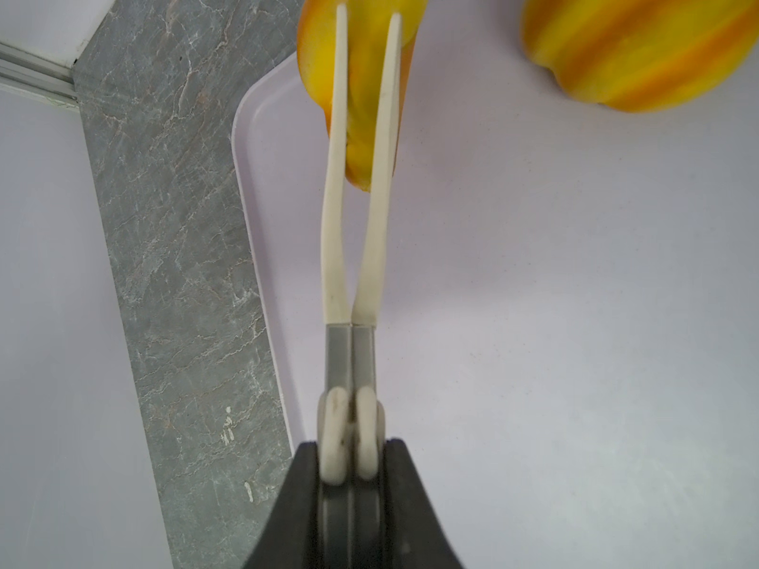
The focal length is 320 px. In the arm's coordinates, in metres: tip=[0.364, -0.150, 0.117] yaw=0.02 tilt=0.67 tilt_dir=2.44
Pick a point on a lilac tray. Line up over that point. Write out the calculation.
Lilac tray: pixel (587, 330)
Where the gripper would land: (434, 367)
Error right in the picture: about 0.070 m
Error up in the picture: about 0.027 m
Picture right, in the arm's axes = (cos(yaw), sin(yaw)) = (cos(0.02), sin(0.02)) = (1.000, 0.020)
Picture up, in the arm's axes = (-sin(yaw), cos(yaw)) = (-0.020, 1.000)
Move = error right * picture right + error up * picture up = 0.070 * (1.000, 0.020) + 0.027 * (-0.020, 1.000) = (0.069, 0.028) m
Target = tip + move = (0.364, -0.150) + (0.069, 0.028) = (0.433, -0.122) m
Length of the move = sqrt(0.069^2 + 0.028^2) = 0.074 m
Lined up before the move (within 0.02 m)? 0.074 >= 0.02, so no
